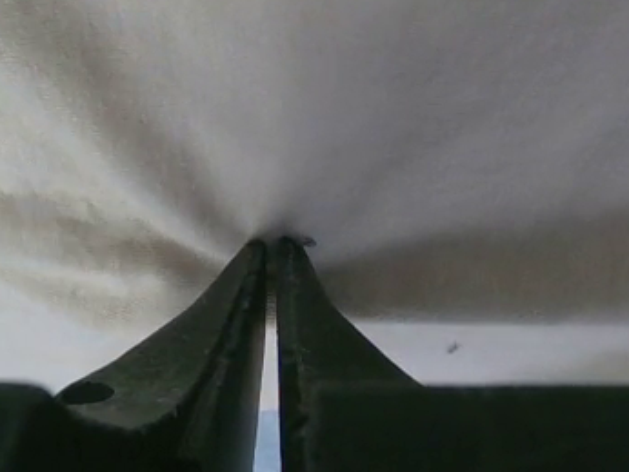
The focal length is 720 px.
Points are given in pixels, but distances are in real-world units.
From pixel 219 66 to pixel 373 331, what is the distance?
0.307 ft

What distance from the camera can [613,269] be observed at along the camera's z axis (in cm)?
14.6

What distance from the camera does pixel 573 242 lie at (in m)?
0.138

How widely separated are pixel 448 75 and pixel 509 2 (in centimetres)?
1.5

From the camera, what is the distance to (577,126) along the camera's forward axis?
110 mm

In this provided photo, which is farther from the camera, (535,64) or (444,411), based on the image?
(535,64)

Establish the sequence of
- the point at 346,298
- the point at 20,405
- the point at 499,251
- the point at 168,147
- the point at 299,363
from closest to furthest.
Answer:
the point at 20,405 → the point at 299,363 → the point at 168,147 → the point at 499,251 → the point at 346,298

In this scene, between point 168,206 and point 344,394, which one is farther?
point 168,206

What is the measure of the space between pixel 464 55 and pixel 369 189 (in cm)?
3.5

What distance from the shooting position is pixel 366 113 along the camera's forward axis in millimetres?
109

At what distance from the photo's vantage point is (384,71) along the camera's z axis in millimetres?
101

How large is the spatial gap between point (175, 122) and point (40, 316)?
87 mm

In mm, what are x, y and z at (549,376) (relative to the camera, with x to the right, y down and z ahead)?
(63, 37, 198)

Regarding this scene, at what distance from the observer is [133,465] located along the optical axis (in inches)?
1.91

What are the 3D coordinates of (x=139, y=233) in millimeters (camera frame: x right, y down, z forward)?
(-35, -1, 142)

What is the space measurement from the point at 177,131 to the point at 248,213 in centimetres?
2.5

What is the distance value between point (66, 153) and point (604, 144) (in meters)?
0.089

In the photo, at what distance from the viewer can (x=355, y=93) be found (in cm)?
10.5

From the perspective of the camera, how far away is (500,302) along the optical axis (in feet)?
0.528

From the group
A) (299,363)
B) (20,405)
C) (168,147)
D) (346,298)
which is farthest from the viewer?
(346,298)

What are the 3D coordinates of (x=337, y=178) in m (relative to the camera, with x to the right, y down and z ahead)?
(0.004, -0.010, 0.124)

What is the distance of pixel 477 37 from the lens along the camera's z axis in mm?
95

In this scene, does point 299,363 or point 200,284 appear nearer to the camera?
point 299,363
